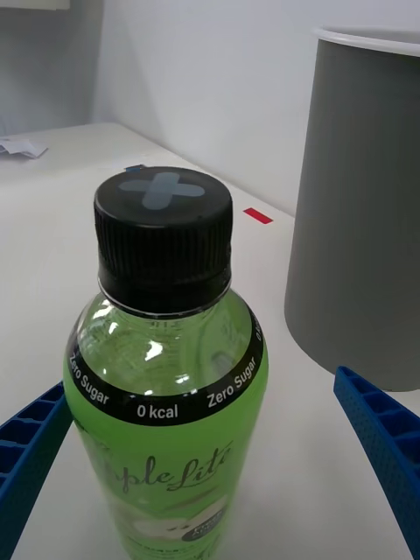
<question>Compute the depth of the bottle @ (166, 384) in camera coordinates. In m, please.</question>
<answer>0.08 m</answer>
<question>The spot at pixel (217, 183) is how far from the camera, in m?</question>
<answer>0.08 m</answer>
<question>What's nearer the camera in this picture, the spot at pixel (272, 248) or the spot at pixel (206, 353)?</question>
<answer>The spot at pixel (206, 353)</answer>
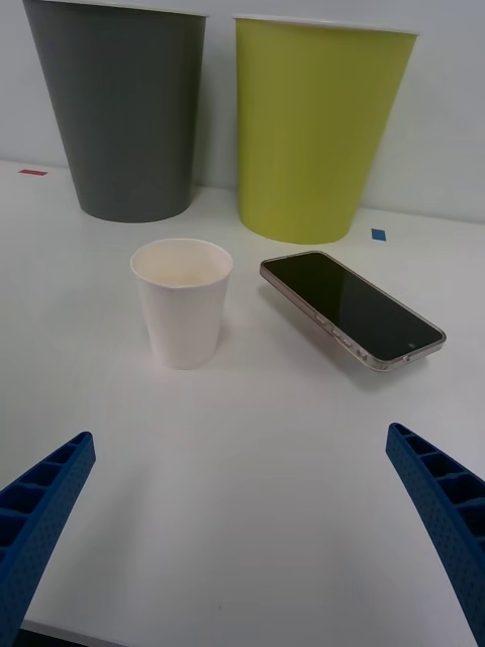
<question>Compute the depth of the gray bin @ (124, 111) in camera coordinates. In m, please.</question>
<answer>0.44 m</answer>
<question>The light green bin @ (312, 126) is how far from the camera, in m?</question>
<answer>0.42 m</answer>
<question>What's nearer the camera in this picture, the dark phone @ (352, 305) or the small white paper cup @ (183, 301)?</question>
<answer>The small white paper cup</answer>
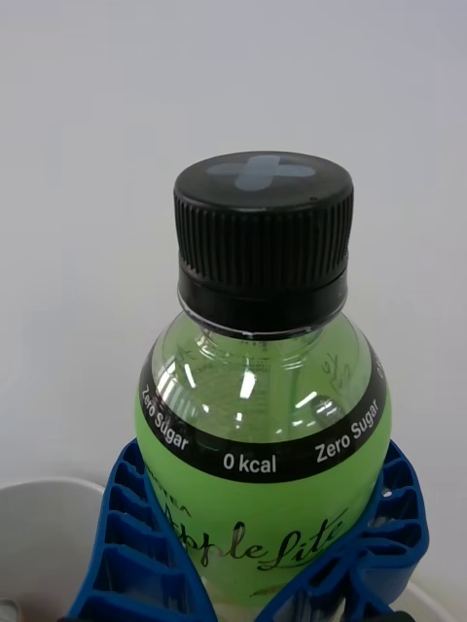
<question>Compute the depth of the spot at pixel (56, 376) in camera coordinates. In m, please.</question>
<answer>0.35 m</answer>
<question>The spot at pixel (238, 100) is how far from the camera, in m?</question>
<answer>0.26 m</answer>
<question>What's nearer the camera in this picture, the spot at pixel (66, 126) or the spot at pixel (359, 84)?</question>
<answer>The spot at pixel (359, 84)</answer>
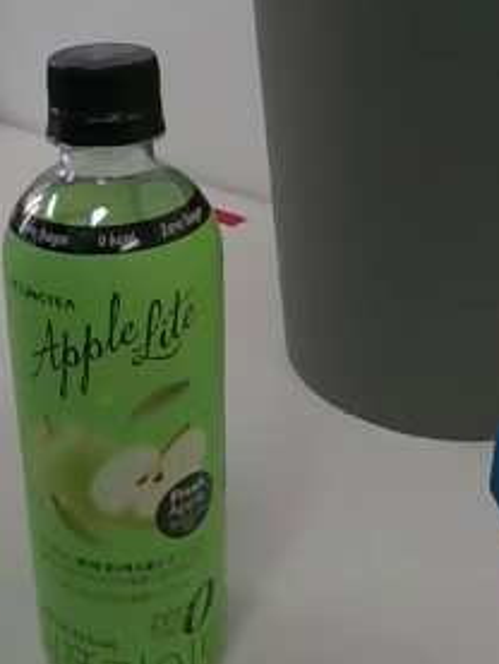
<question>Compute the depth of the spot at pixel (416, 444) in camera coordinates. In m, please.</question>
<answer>0.45 m</answer>
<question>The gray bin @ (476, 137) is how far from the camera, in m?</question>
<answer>0.37 m</answer>
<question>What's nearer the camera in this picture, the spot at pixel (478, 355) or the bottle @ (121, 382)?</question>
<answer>The bottle @ (121, 382)</answer>
